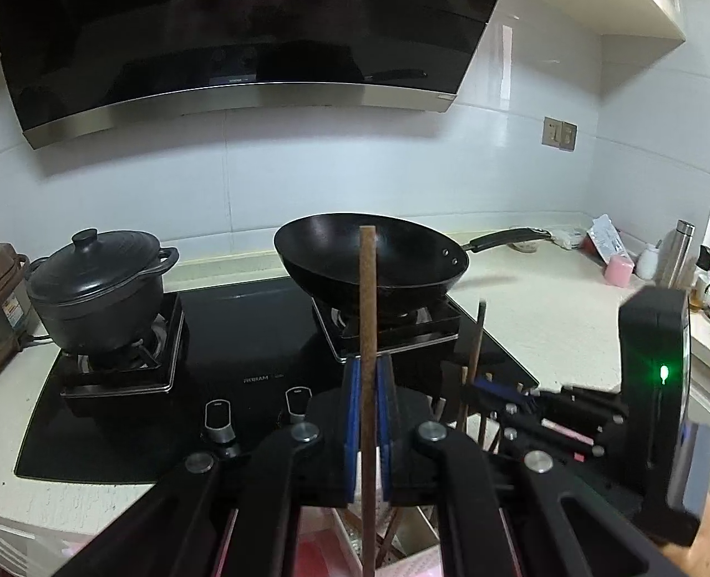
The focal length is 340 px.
(1) Depth estimate for the spot at pixel (562,209), please. (in centimeters) Roughly is fine.
Solution: 104
(2) The spot at pixel (270,405) and the spot at pixel (162,224): distance? (in centimeters) Roughly is fine.
Solution: 50
(3) Of the two, the spot at pixel (270,405) and the spot at pixel (250,542), which one is farther back?
Solution: spot at pixel (270,405)
(4) depth from camera for the spot at pixel (543,107)
(in centimeters) Roughly is fine.
Solution: 82
(5) What's the range from the camera to the spot at pixel (574,380)? (in centimeters) Roughly is fine.
Solution: 47
